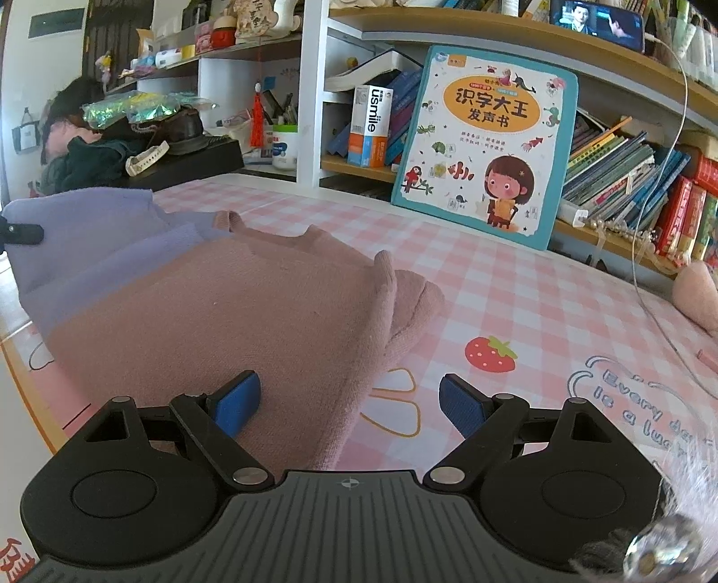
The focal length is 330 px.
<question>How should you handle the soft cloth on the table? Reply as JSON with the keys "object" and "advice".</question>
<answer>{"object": "pink and lavender cloth", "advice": "Pinch a raised fold gently and lift slowly, so that the fabric doesn't snag or drag other things along."}</answer>
<question>Estimate the distance from the camera to the spot at (485,144). Use a full sentence.</question>
<answer>As far as I can tell, the spot at (485,144) is 16.2 inches from the camera.</answer>
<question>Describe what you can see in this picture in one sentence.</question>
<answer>A folded pink and lavender cloth lies on a table with a pink checked cover, in front of shelves filled with books and other items, with a children's book with a Chinese title propped up against them.</answer>
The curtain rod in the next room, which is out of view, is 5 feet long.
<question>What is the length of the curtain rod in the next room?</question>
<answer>5 feet</answer>
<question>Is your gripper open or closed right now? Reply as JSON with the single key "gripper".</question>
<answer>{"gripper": "open"}</answer>
